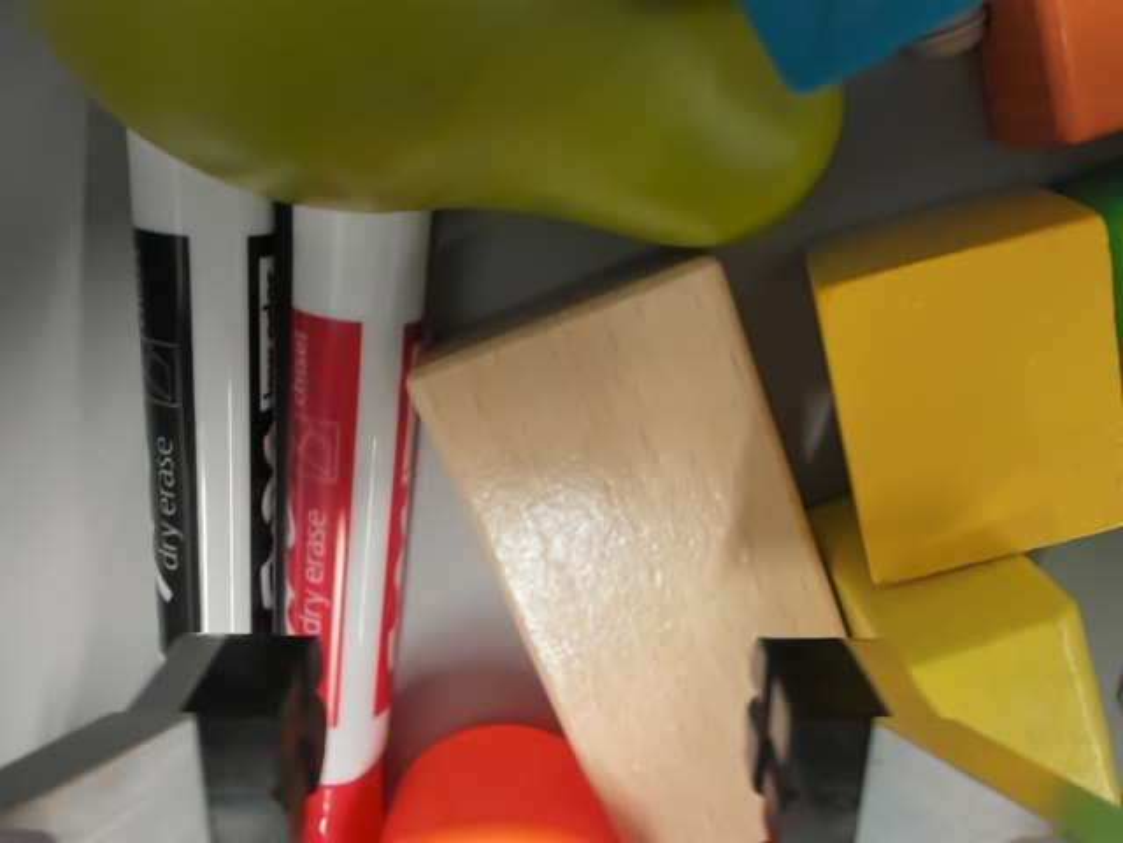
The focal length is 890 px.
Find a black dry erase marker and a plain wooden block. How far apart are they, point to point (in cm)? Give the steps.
Black dry erase marker: at (207, 439), depth: about 12.6 cm
Plain wooden block: at (632, 545), depth: about 12.5 cm
Difference across the image: about 6.2 cm
Depth difference = 12.6 - 12.5 = 0.1 cm
Straight-line distance = sqrt(difference across the image^2 + depth difference^2) = sqrt(6.2^2 + 0.1^2) = 6.2 cm
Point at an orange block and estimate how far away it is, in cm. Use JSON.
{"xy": [1053, 67], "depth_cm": 10.8}
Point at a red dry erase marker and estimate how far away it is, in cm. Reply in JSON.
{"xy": [351, 510], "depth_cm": 13.0}
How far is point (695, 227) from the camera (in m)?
0.107
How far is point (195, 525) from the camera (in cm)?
12.9
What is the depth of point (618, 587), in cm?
12.7
